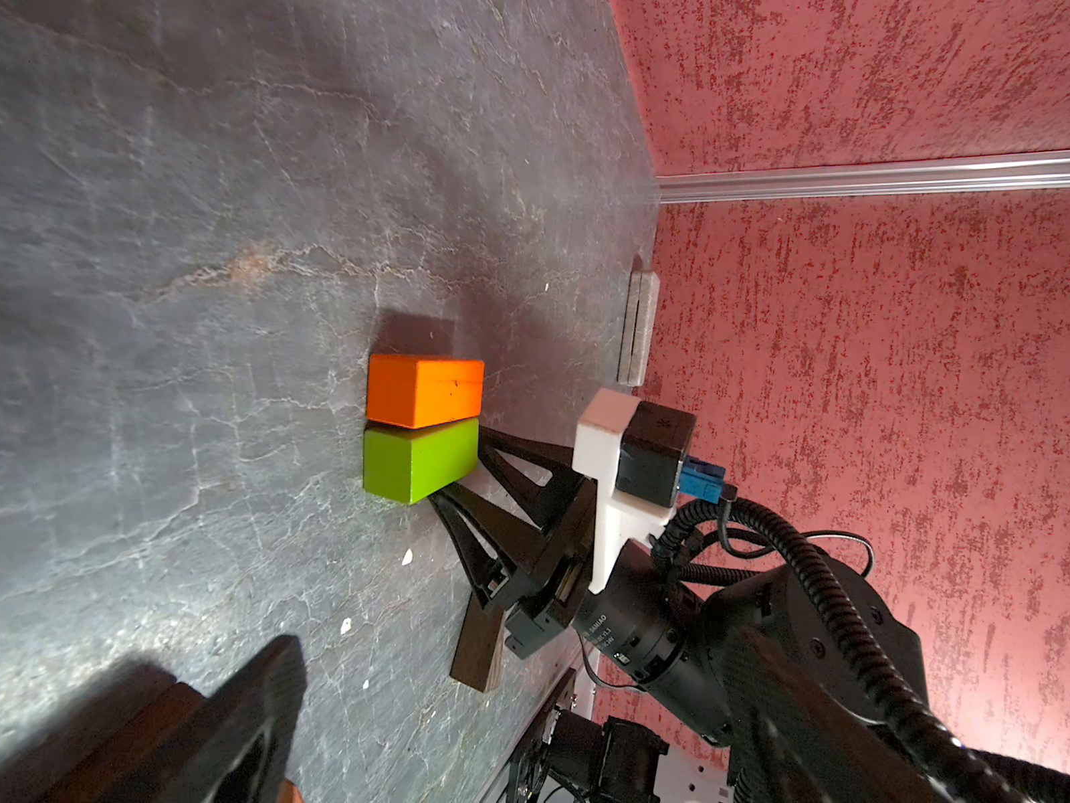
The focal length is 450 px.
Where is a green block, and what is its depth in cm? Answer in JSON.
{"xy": [414, 461], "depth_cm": 20.8}
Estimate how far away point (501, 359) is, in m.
0.339
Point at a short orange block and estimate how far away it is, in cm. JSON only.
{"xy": [423, 391], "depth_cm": 20.6}
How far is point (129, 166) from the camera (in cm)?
12.3
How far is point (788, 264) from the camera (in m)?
0.759
